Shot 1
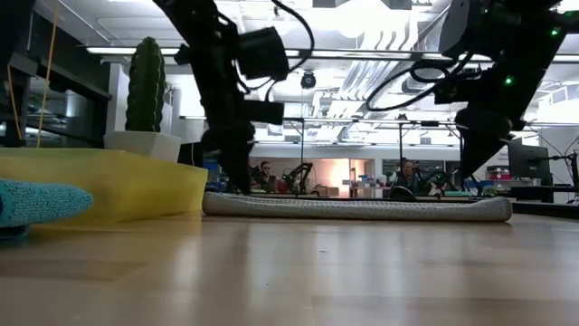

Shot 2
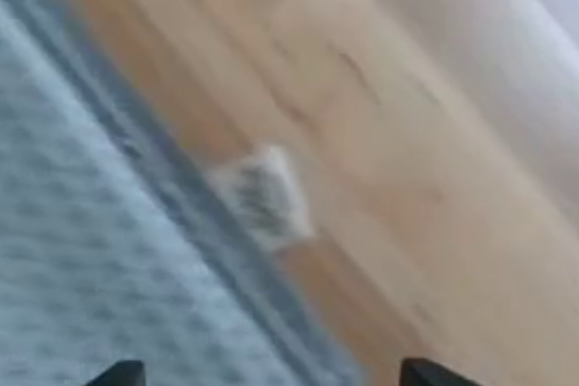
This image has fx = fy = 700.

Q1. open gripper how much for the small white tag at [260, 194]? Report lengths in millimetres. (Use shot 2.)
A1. about 20 mm

